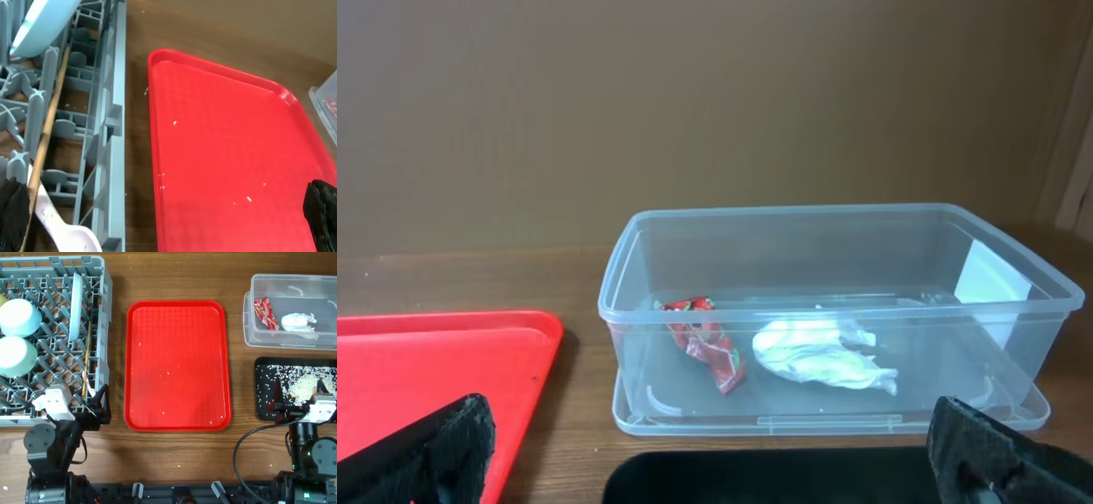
In a straight line, how far is the white spoon located at [67, 230] from the fingertips?
A. 22.0cm B. 10.4cm
=> B
